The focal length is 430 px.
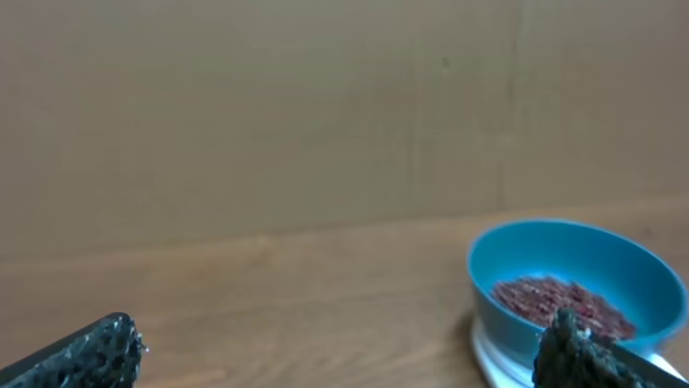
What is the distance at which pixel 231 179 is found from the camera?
23.95 inches

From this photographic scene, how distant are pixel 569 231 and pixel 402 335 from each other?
20.0cm

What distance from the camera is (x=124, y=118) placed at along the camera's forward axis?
1.832ft

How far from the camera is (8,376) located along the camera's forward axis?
64 millimetres

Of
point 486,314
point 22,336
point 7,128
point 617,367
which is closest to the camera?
point 617,367

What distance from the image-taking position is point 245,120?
0.576 meters

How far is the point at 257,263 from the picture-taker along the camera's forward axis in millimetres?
577

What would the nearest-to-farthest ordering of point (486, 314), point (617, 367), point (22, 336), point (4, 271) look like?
1. point (617, 367)
2. point (486, 314)
3. point (22, 336)
4. point (4, 271)

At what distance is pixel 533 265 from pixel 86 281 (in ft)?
1.815

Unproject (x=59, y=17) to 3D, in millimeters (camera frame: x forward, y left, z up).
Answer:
(503, 343, 212)

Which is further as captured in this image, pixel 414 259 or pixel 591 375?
pixel 414 259

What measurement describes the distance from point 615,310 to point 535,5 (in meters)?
0.392

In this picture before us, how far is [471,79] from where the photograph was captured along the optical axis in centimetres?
58.4

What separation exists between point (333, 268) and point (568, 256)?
276 mm

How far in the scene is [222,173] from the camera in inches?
23.75

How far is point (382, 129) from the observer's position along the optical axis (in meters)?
0.601

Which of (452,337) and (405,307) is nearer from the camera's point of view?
(452,337)

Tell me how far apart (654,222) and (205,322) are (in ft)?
2.054

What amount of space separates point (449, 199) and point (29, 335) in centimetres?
56.8

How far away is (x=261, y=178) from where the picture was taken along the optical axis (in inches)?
24.09

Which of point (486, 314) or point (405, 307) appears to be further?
point (405, 307)

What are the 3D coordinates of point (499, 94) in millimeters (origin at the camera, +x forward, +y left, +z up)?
(597, -219, 141)

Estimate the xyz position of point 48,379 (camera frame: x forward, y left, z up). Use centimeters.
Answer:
(6.8, 4.7, -3.0)
